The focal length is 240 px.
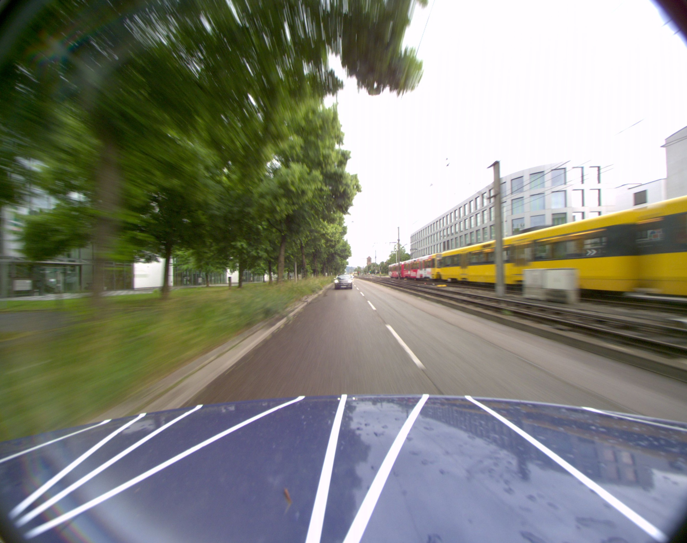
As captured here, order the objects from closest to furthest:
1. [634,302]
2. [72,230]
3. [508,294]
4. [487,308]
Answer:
[487,308]
[634,302]
[72,230]
[508,294]

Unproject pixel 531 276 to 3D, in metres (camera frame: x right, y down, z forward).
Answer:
(8.58, 0.12, 11.08)

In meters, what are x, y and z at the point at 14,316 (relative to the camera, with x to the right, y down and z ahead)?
(-14.92, 1.90, 10.91)

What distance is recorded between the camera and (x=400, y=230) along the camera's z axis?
48.8 m

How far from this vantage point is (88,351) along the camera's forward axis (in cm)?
308

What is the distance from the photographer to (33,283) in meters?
23.4

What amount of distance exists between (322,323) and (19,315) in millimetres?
14434

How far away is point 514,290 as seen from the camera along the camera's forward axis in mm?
15496

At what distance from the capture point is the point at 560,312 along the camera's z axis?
8540 mm

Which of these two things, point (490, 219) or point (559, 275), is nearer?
point (559, 275)

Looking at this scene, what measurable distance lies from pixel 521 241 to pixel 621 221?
527cm

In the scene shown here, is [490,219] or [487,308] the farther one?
[490,219]

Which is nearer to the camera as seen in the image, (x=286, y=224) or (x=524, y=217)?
(x=286, y=224)

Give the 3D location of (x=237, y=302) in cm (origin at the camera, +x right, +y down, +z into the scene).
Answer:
(-308, 80, 689)

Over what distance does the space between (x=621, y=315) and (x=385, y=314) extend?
25.2ft

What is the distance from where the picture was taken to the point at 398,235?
48.8m

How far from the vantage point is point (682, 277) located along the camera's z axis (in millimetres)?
7672

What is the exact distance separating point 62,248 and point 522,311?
21143 millimetres

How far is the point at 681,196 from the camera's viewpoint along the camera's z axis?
20539mm

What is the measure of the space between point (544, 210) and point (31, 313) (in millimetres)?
55687

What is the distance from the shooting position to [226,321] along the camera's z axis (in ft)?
19.4

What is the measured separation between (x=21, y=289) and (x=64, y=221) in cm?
2195

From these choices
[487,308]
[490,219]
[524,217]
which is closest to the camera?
[487,308]
